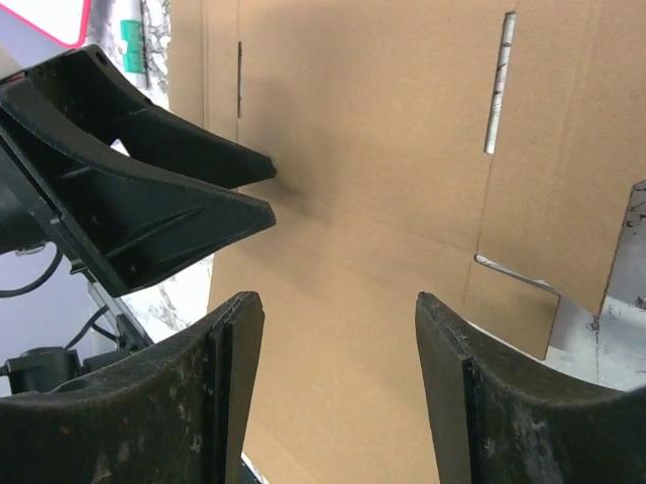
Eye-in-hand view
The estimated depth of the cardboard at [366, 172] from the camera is 22 cm.
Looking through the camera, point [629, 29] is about 13 cm away.
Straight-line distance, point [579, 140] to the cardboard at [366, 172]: 10 cm.
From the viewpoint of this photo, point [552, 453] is 5 cm away.
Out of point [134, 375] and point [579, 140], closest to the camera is point [134, 375].
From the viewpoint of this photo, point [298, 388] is 30 cm away.
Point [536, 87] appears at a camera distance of 15 cm.
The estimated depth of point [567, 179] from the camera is 14 cm.
